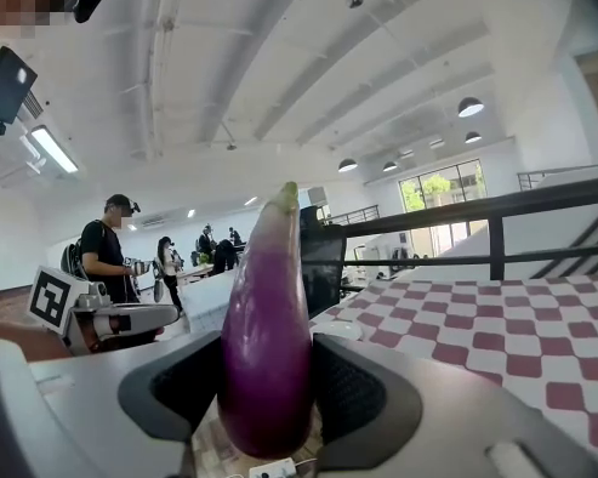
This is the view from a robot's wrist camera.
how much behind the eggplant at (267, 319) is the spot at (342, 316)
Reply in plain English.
It's 0.58 meters deeper.
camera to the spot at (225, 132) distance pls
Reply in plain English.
The spot at (225, 132) sits about 3.63 meters away.
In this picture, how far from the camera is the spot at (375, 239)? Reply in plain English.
6.18 meters.
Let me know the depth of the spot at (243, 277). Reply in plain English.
I'd estimate 0.09 meters.
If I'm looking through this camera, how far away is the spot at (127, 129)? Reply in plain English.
Close to 2.08 meters.
